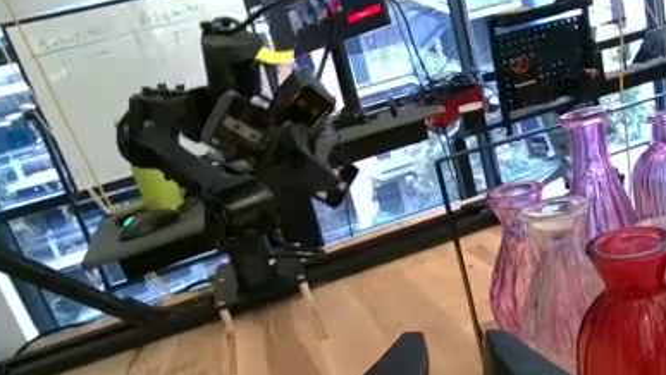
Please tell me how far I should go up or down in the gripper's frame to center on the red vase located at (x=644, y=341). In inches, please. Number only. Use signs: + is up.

-2.5

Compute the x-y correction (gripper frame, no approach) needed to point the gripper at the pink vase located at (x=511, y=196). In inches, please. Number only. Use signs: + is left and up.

-2.3, -1.2

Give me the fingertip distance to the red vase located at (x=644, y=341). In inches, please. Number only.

6.5

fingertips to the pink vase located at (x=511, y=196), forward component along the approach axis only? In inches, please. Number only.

9.8

